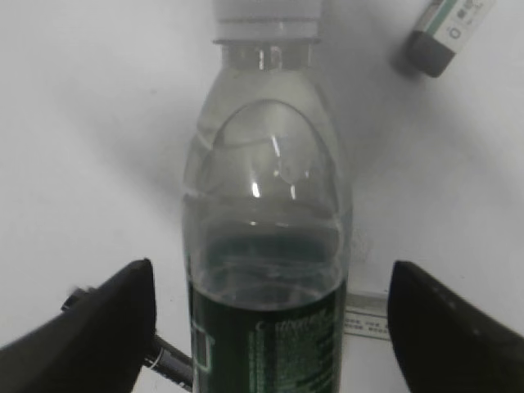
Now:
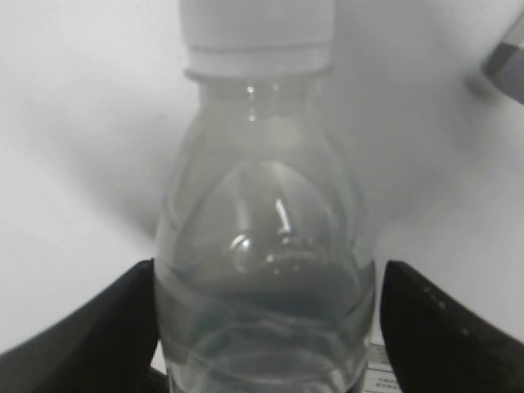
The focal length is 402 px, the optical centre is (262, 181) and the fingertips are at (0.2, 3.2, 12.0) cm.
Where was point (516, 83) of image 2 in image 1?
[426, 60]
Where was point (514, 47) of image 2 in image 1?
[420, 32]
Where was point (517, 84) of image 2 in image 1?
[427, 60]
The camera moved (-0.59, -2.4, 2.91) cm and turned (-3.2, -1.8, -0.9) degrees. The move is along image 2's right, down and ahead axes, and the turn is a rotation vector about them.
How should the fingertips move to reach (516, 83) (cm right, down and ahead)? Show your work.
Match in image 1: (426, 60)
Lens distortion: small
Corrected for the turn = (426, 60) rotated by (3.2, 1.8, 0.9) degrees = (446, 36)
Shift in x = 446 - 516 = -70 px
Pixels from centre = 446 - 262 = 184 px
Depth = (focal length * move right - pixels from centre * move ahead) / shift = (402 * (-0.59) - 184 * 2.91) / (-70) = (-237.18 - 535.44) / (-70) = -772.62 / (-70) = 11.0 cm
Right of the camera = (x - centre x) * depth / focal length = (516 - 262) * 11.0 / 402 = 7.0 cm
Down from the camera = (y - centre y) * depth / focal length = (83 - 181) * 11.0 / 402 = -2.7 cm
From the fingertips = (right, down, depth) - fingertips = (7.0, -2.7, 11.0) - (0.2, 3.2, 12.0) = (6.8, -5.9, -1.0) cm
Between the fingers? no
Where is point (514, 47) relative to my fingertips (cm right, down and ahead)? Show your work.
Match in image 1: (420, 32)
Lens distortion: small
Corrected for the turn = (420, 32) rotated by (3.2, 1.8, 0.9) degrees = (441, 6)
Shift in x = 441 - 514 = -73 px
Pixels from centre = 441 - 262 = 179 px
Depth = (focal length * move right - pixels from centre * move ahead) / shift = (402 * (-0.59) - 179 * 2.91) / (-73) = (-237.18 - 520.89) / (-73) = -758.07 / (-73) = 10.4 cm
Right of the camera = (x - centre x) * depth / focal length = (514 - 262) * 10.4 / 402 = 6.5 cm
Down from the camera = (y - centre y) * depth / focal length = (47 - 181) * 10.4 / 402 = -3.5 cm
From the fingertips = (right, down, depth) - fingertips = (6.5, -3.5, 10.4) - (0.2, 3.2, 12.0) = (6.3, -6.7, -1.6) cm
Between the fingers? no
